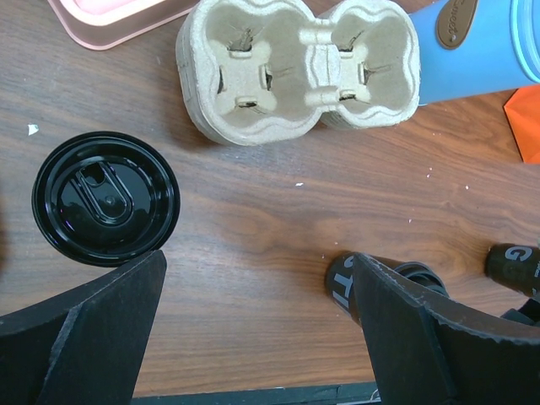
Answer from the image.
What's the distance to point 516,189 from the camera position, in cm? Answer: Approximately 52.2cm
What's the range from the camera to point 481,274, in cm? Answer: Approximately 50.9cm
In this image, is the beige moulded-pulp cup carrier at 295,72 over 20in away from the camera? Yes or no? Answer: No
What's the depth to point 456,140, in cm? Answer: Approximately 44.5cm
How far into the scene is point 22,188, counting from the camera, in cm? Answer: Approximately 24.3cm
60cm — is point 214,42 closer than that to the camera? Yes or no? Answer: Yes
